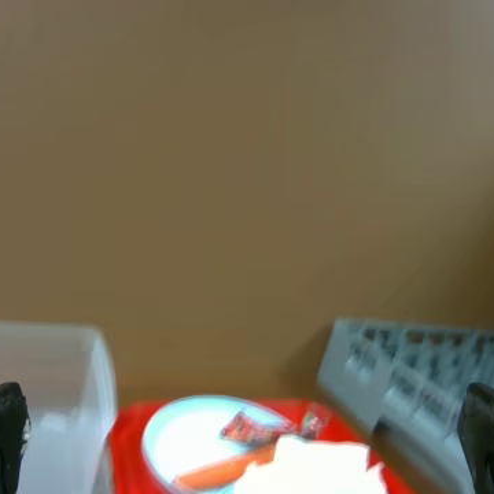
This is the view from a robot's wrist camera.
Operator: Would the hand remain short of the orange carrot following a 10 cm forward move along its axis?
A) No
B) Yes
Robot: B)
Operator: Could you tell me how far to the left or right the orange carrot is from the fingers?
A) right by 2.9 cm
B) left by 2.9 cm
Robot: B)
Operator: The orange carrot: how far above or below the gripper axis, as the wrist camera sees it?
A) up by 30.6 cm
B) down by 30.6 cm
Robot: B)
